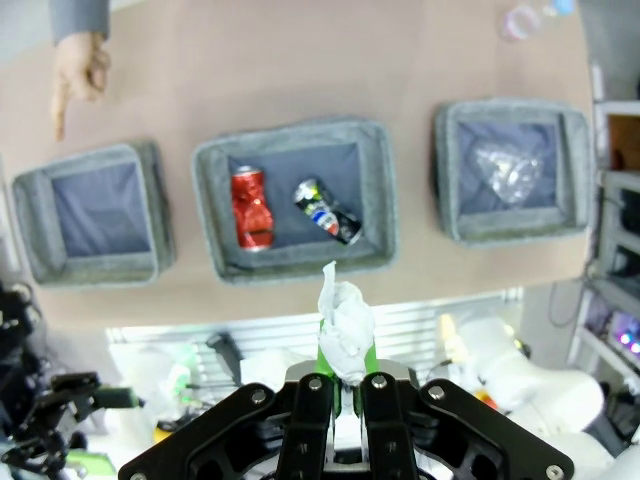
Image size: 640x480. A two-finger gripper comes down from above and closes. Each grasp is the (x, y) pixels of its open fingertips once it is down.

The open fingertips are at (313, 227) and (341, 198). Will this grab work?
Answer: Yes

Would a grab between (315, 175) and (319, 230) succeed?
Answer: Yes

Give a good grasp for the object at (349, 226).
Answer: [[312, 228], [340, 192]]

